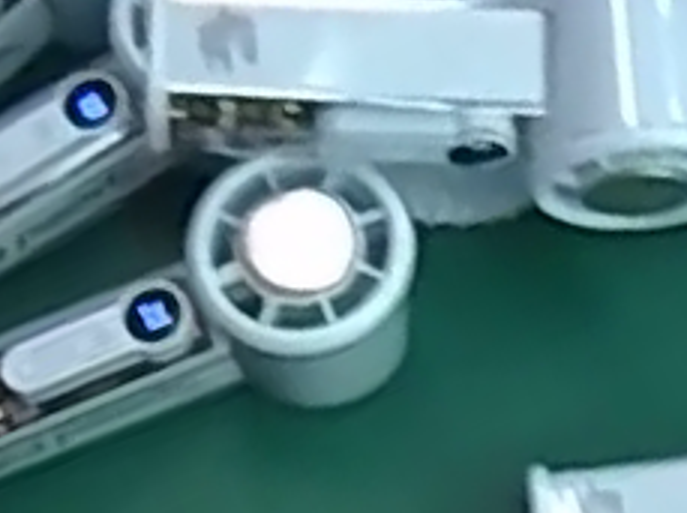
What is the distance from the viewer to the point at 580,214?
455 millimetres

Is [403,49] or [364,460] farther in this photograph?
[364,460]

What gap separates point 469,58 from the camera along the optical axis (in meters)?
0.43

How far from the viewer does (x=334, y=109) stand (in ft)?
1.41

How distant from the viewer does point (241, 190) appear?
1.481 feet

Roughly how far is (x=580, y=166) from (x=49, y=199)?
149 millimetres

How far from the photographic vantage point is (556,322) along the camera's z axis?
1.716 feet

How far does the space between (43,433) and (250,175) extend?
88 millimetres

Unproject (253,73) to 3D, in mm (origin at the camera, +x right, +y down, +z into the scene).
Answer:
(-22, -45, 426)

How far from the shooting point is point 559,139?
16.92 inches

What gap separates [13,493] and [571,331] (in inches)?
6.77

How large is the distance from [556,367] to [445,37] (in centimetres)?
12.7

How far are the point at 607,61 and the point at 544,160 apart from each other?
2.9cm

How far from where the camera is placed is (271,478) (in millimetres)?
497

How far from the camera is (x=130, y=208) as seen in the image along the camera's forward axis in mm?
510

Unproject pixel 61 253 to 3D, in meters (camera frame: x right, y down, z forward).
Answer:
(-0.083, -0.001, 0.508)

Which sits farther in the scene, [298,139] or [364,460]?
[364,460]

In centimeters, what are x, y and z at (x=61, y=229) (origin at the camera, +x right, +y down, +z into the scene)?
(-8.0, -0.8, 49.2)

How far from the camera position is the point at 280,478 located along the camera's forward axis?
1.631 feet

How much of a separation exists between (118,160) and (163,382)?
65 mm
